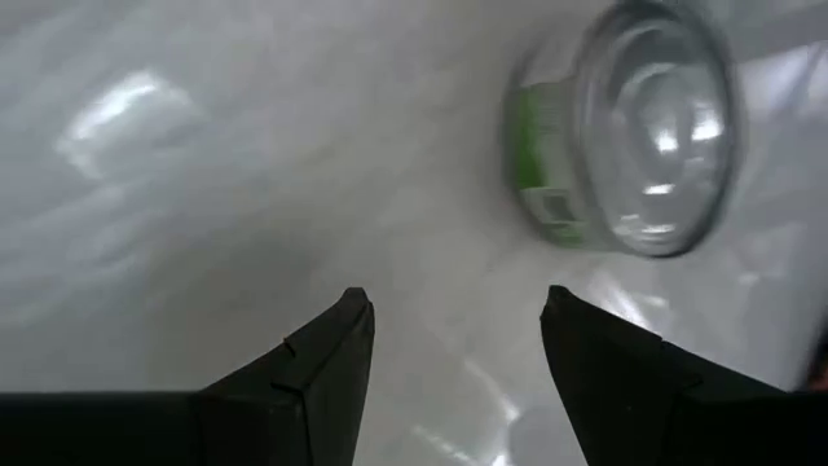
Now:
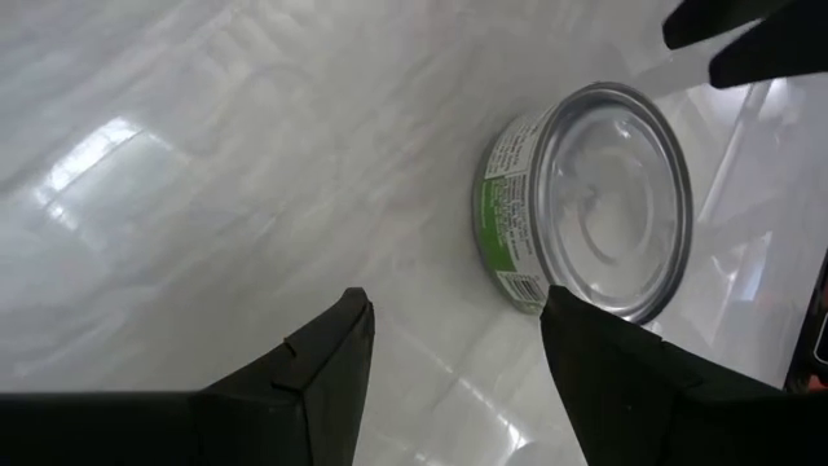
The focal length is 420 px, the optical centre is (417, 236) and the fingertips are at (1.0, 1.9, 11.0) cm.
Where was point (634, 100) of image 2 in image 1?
[685, 14]
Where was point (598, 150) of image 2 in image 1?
[646, 66]
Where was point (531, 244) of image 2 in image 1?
[566, 155]
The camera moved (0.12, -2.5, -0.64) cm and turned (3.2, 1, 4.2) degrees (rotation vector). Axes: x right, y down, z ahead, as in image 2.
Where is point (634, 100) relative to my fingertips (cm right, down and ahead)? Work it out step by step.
In image 1: (685, 14)
Lens distortion: small
With the camera's turn undone = (685, 14) rotated by (-3.2, -1, -4.2) degrees = (652, 27)
Disparity in y = 27 − 100 = -73 px
Pixels from centre = 27 − 236 = -209 px
Depth = (focal length × move down − pixels from centre × move ahead) / disparity = (420 × (-2.5) − (-209) × (-0.64)) / (-73) = (-1050 − 133.76) / (-73) = -1183.76 / (-73) = 16.2 cm
Right of the camera = (x − centre x) × depth / focal length = (634 − 417) × 16.2 / 420 = 8.4 cm
Down from the camera = (y − centre y) × depth / focal length = (100 − 236) × 16.2 / 420 = -5.2 cm
Offset = (right, down, depth) − fingertips = (8.4, -5.2, 16.2) − (1.0, 1.9, 11.0) = (7.4, -7.1, 5.2) cm
Is that point where the fingertips would close? no
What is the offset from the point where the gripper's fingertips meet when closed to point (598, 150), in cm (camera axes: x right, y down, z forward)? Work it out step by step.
In image 1: (646, 66)
Lens distortion: small
With the camera's turn undone = (646, 66) rotated by (-3.2, -1, -4.2) degrees = (620, 79)
Disparity in y = 79 − 150 = -71 px
Pixels from centre = 79 − 236 = -157 px
Depth = (focal length × move down − pixels from centre × move ahead) / disparity = (420 × (-2.5) − (-157) × (-0.64)) / (-71) = (-1050 − 100.48) / (-71) = -1150.48 / (-71) = 16.2 cm
Right of the camera = (x − centre x) × depth / focal length = (598 − 417) × 16.2 / 420 = 7.0 cm
Down from the camera = (y − centre y) × depth / focal length = (150 − 236) × 16.2 / 420 = -3.3 cm
Offset = (right, down, depth) − fingertips = (7.0, -3.3, 16.2) − (1.0, 1.9, 11.0) = (6.0, -5.2, 5.2) cm
Is that point where the fingertips would close? no
